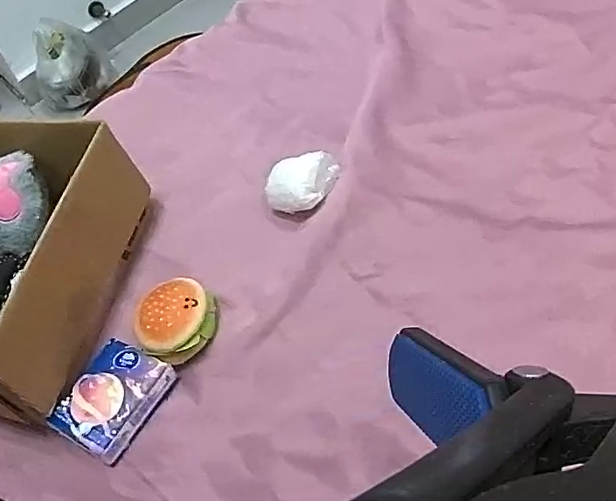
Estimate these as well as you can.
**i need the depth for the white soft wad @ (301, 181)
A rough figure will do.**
Around 428 millimetres.

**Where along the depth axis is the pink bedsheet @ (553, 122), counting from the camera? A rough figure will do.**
437 millimetres, roughly.

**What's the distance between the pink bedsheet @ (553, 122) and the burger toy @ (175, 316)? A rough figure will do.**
About 290 millimetres, straight-line.

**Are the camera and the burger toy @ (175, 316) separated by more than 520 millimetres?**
no

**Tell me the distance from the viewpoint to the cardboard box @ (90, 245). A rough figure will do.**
407 millimetres from the camera.

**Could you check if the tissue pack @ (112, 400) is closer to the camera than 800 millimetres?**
yes

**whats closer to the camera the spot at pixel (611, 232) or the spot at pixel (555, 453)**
Going with the spot at pixel (555, 453).

